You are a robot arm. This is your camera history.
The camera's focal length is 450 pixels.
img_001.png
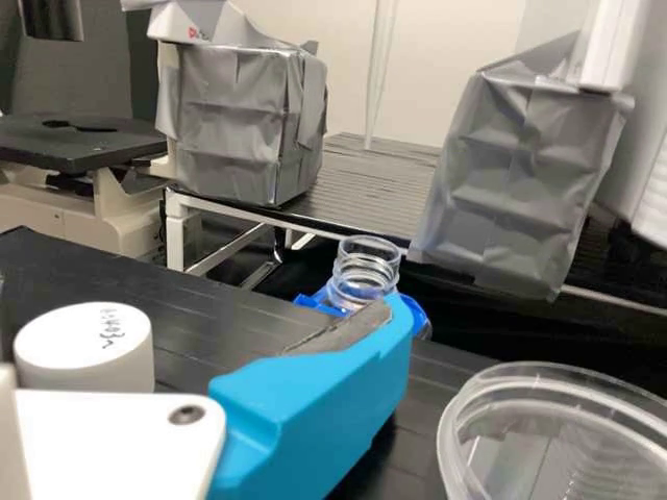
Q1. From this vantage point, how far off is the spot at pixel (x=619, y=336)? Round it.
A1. 0.38m.

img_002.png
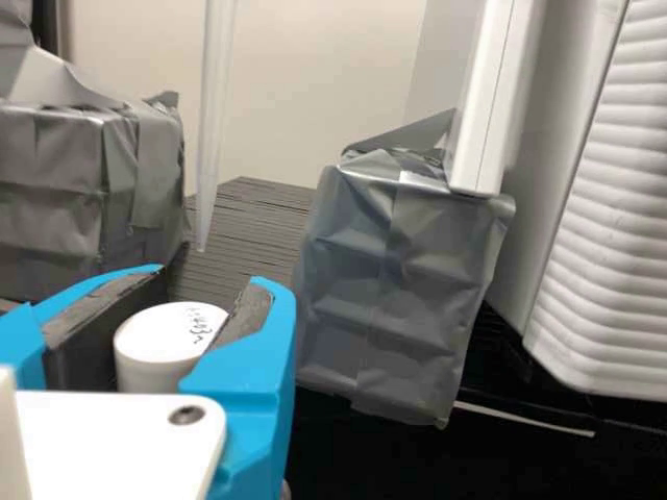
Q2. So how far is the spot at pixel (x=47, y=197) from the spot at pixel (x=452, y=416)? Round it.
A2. 0.26m.

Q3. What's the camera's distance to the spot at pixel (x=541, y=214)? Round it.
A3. 0.22m.

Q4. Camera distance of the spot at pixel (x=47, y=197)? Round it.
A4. 0.26m.

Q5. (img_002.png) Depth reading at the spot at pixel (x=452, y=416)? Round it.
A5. 0.26m.

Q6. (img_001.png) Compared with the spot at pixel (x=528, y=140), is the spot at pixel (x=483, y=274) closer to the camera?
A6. No.

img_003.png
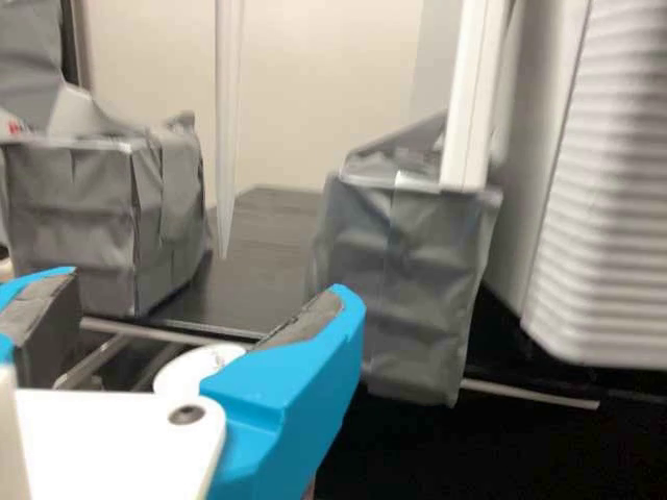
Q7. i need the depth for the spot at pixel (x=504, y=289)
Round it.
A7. 0.26m.

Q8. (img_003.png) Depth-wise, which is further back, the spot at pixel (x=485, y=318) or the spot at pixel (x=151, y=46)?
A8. The spot at pixel (x=151, y=46).

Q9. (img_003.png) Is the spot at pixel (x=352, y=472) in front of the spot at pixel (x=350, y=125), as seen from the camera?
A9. Yes.

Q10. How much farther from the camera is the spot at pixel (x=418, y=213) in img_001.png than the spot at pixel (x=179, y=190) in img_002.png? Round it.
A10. 0.06m.

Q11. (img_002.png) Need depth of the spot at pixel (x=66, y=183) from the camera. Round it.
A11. 0.25m.

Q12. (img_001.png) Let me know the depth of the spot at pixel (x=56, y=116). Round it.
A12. 0.50m.

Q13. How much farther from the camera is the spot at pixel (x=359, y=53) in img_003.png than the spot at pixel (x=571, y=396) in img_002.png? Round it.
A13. 0.64m.

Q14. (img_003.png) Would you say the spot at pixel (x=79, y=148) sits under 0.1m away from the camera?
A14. No.

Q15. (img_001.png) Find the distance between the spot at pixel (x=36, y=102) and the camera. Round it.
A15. 0.91m.

